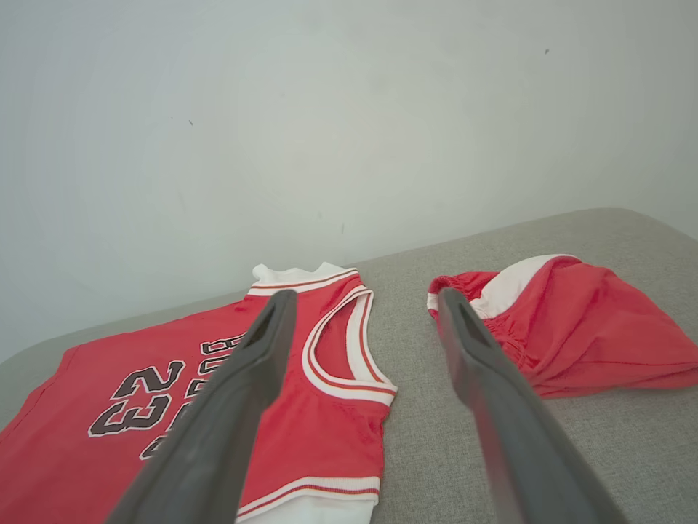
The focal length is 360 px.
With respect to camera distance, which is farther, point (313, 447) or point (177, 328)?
point (177, 328)

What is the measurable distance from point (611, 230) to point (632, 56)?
0.988 ft

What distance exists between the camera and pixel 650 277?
0.321m

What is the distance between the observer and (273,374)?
3.46 inches

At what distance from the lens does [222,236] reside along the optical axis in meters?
0.672

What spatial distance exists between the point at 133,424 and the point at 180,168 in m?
0.423

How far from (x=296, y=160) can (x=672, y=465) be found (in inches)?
22.57

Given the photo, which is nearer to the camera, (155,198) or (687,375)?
(687,375)

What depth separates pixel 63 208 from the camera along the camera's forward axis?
0.667m

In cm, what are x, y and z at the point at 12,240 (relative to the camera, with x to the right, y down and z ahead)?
(-64.4, -4.1, 70.5)

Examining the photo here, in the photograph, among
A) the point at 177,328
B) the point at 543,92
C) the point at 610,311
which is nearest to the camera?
the point at 610,311

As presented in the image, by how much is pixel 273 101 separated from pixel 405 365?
0.453 m

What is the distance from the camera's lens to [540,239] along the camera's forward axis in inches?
16.84

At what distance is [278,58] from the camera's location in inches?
20.85

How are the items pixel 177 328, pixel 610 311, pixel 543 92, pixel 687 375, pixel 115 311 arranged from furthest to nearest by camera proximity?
pixel 115 311 → pixel 543 92 → pixel 177 328 → pixel 610 311 → pixel 687 375

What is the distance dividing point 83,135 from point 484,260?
0.660m

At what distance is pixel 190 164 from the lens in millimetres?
613

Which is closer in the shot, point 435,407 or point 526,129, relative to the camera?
point 435,407

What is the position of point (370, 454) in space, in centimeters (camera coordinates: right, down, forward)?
(1.5, 13.4, 24.7)

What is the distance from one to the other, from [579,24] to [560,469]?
64.0cm

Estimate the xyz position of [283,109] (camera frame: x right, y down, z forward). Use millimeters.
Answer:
(-102, -238, 562)

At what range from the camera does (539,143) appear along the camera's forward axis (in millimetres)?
558

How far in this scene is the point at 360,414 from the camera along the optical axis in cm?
27.3
